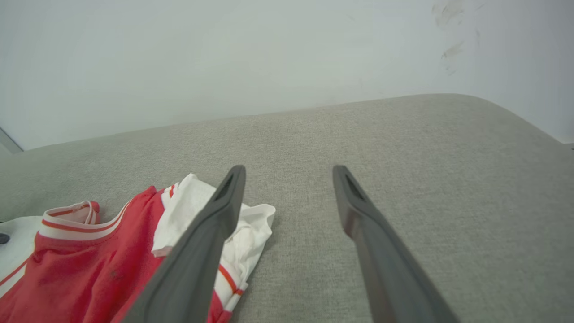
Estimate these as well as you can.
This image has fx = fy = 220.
The z-distance from the camera to the surface at (x=48, y=67) is 21.5 inches.
Seen from the camera, the surface at (x=377, y=225) lies at a depth of 2.9 inches.
The surface at (x=283, y=110) is at a depth of 23.0 inches.
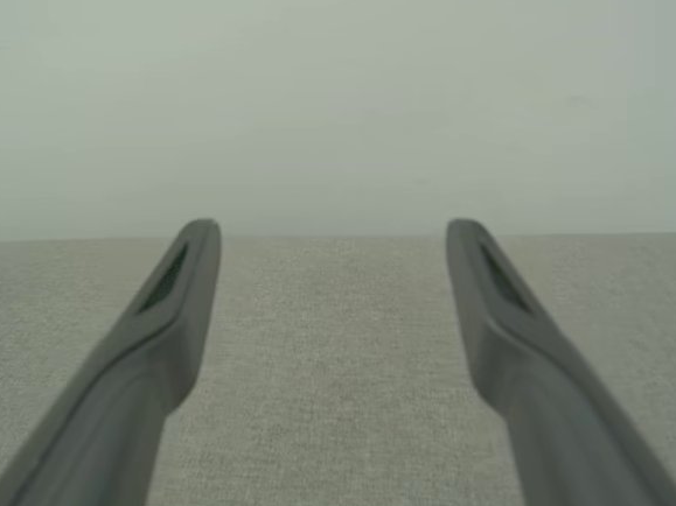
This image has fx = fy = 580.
The z-distance from the camera to the surface at (x=635, y=480) is 2.4 inches.
Seen from the camera, the surface at (x=171, y=395) lies at a depth of 3.3 inches.
The surface at (x=552, y=388) is at a depth of 2.9 inches.
